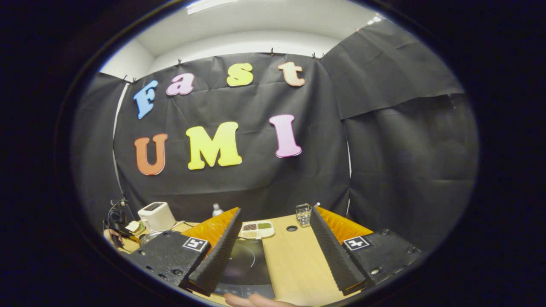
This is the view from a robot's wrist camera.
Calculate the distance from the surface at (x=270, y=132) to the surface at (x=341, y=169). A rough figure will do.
about 56 cm

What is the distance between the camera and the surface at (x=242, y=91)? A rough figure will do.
about 83 cm

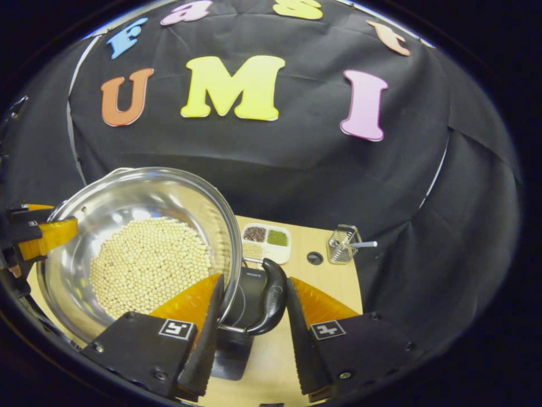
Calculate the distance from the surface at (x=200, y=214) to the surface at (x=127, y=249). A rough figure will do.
about 13 cm

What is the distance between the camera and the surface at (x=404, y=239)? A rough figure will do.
about 70 cm

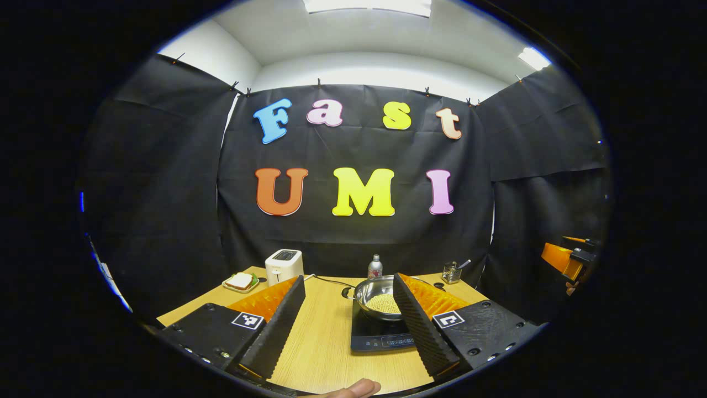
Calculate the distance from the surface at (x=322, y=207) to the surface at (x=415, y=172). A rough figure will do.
about 58 cm

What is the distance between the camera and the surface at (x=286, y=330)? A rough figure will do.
about 8 cm

